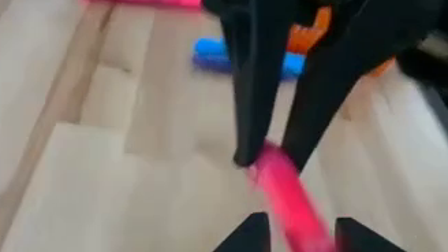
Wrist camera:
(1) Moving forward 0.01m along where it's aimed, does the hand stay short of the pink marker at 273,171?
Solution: yes
